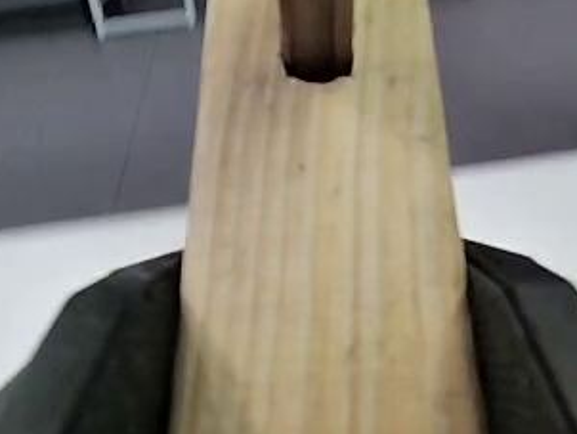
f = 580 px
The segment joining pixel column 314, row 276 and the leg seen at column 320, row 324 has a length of 0.7 cm.
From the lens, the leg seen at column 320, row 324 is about 7.7 cm away.
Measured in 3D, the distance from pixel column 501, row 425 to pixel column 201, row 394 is 3.7 cm.
